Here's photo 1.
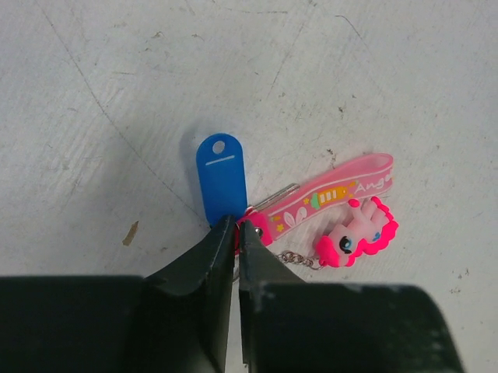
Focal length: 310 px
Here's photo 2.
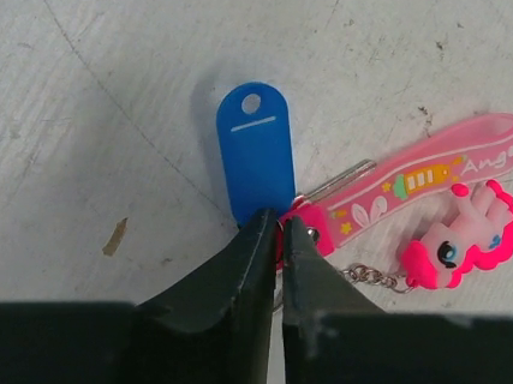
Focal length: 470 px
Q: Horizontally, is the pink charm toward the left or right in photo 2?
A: right
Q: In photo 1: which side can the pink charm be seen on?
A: right
